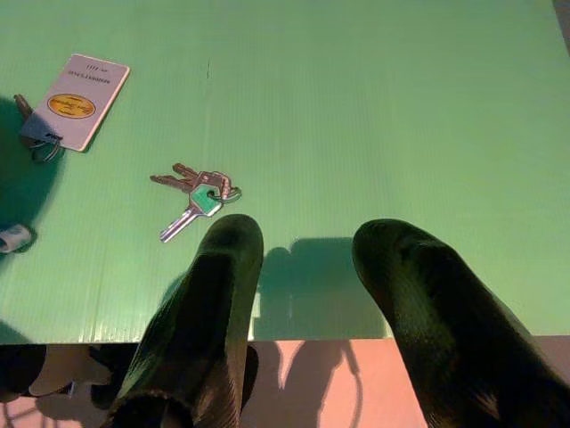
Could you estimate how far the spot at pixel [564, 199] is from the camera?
It's 0.235 metres away.
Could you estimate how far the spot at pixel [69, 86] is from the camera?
It's 0.262 metres away.
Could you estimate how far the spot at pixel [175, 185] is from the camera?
It's 0.238 metres away.
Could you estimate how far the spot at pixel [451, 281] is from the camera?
It's 0.067 metres away.
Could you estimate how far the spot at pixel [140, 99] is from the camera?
It's 0.259 metres away.
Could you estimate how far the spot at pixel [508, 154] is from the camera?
It's 0.246 metres away.
